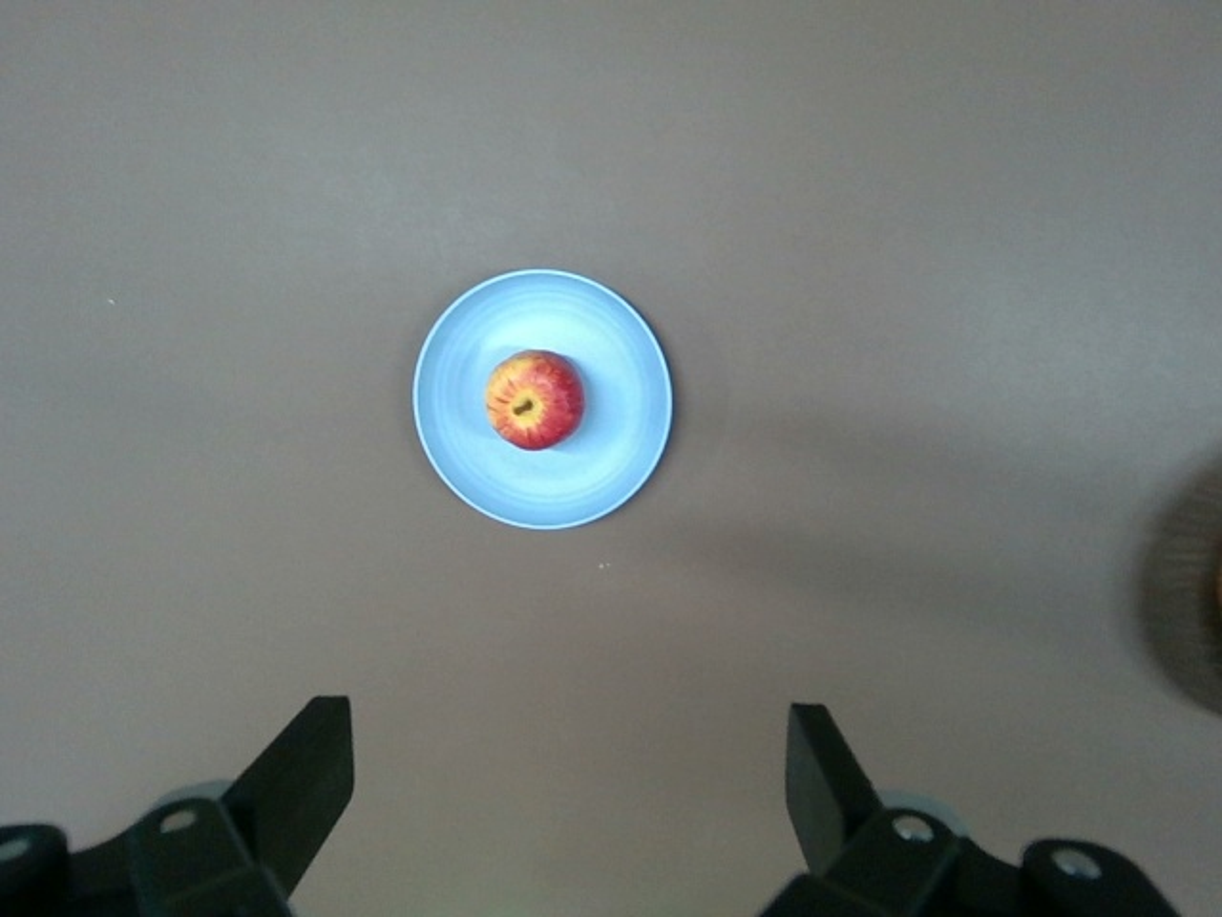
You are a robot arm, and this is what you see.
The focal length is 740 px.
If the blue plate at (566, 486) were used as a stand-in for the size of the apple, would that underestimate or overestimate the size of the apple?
overestimate

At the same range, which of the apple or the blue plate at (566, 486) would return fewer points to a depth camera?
the apple

